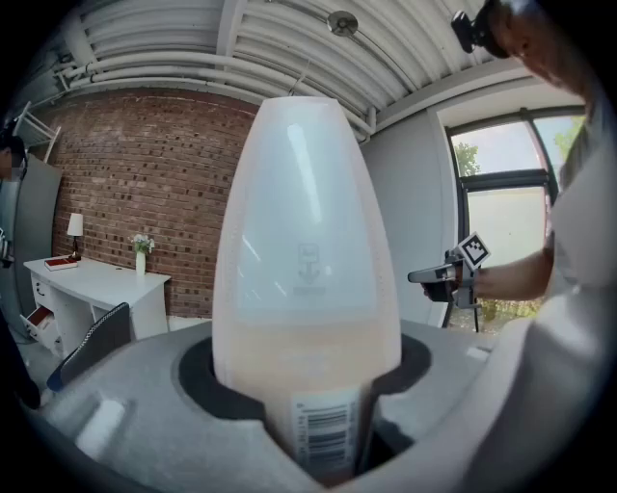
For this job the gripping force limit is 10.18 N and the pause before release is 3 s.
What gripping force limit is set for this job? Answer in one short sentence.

The gripping force limit is 10.18 N.

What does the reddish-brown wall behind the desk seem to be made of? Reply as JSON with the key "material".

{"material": "brick"}

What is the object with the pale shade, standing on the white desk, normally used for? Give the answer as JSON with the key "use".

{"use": "giving light"}

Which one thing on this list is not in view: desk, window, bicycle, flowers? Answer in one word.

Bicycle

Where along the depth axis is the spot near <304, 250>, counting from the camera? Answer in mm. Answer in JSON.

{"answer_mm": 72}

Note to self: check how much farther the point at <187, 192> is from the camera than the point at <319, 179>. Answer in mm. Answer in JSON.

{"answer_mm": 867}

